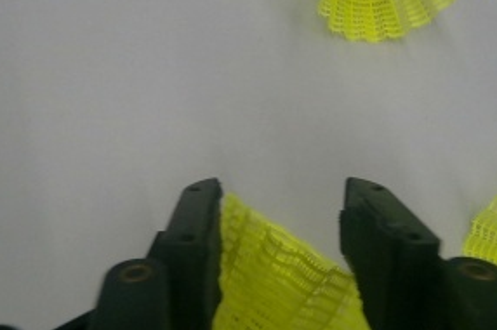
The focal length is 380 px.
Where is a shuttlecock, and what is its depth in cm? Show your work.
Location: (374, 6)
Edge pixels: (318, 8), (443, 8)
Size in pixels = 443 − 318 = 125 px
True size ≈ 5.8 cm
Depth = focal length × true size / size in pixels = 380 × 5.8 / 125 = 17.6 cm
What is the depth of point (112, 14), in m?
0.165
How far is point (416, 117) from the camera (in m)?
0.174
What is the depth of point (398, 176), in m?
0.165
